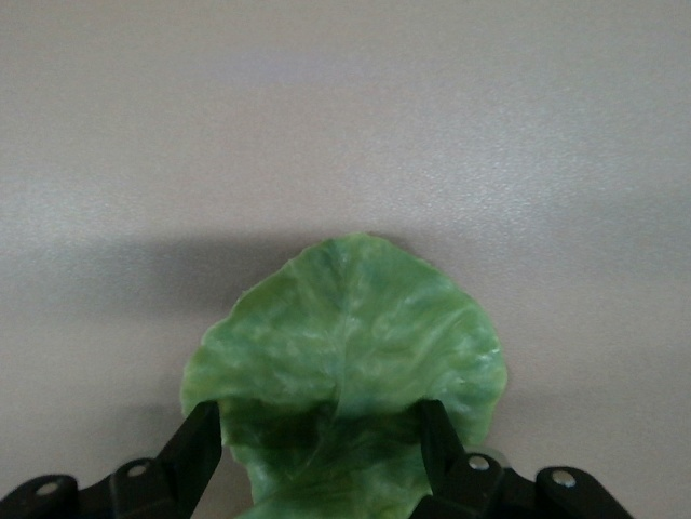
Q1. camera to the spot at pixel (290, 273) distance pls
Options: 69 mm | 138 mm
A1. 138 mm

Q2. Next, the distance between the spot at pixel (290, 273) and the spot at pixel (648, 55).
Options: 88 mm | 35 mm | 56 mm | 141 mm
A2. 141 mm

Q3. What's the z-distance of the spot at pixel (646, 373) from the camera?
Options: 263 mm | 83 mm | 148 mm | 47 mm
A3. 148 mm

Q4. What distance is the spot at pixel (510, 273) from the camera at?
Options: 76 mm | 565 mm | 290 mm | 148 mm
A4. 148 mm

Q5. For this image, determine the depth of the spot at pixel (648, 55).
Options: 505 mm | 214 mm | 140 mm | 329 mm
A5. 140 mm

